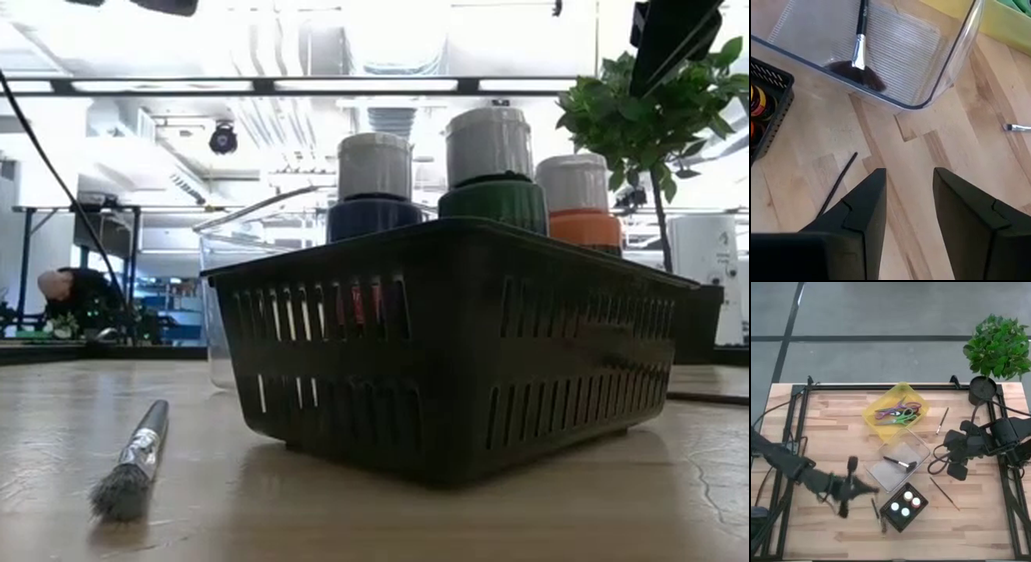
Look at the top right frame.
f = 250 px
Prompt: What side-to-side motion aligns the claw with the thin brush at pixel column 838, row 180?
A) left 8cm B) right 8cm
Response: A

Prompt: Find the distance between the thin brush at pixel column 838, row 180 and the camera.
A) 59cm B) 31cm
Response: B

